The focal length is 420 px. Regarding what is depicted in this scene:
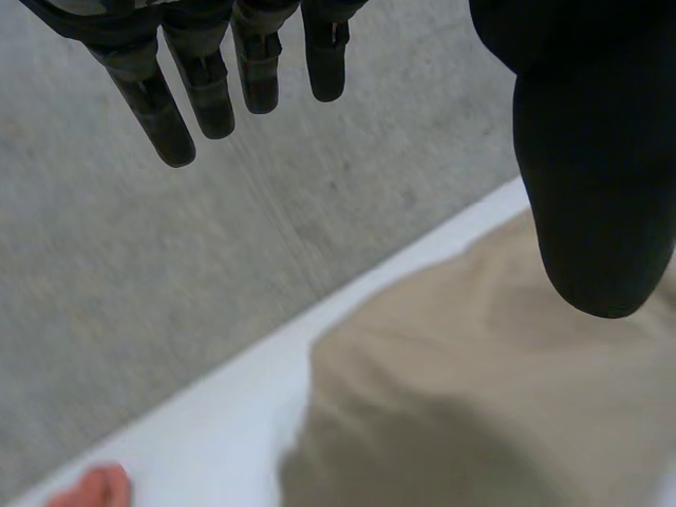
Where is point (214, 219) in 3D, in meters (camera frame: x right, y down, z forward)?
(-0.181, -0.055, 0.606)

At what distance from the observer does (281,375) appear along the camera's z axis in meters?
0.462

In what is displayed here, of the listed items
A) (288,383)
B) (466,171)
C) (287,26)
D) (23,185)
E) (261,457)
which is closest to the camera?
(261,457)

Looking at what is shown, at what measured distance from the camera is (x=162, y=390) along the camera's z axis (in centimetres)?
58.8

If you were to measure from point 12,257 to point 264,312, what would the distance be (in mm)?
333

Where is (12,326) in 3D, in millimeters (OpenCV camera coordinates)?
(-418, 89, 526)

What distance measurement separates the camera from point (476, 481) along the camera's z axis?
21.0cm

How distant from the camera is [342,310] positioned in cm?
56.7

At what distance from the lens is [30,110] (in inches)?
20.65

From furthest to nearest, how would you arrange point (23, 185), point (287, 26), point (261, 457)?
point (287, 26) > point (23, 185) > point (261, 457)

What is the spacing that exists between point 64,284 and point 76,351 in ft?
0.298

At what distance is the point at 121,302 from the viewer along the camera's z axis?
0.568m

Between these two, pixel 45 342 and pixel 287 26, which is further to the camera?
pixel 287 26

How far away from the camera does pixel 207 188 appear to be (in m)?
0.601

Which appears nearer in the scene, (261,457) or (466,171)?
(261,457)

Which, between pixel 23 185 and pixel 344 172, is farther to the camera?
pixel 344 172

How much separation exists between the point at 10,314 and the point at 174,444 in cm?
29.1

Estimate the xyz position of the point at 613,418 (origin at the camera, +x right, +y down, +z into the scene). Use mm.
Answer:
(137, 81, 205)

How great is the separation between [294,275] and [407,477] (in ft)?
1.442

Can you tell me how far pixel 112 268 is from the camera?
56.2 cm

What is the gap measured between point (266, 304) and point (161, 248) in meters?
0.172

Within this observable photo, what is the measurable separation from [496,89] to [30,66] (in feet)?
2.393

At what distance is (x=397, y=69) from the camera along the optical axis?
0.695 metres
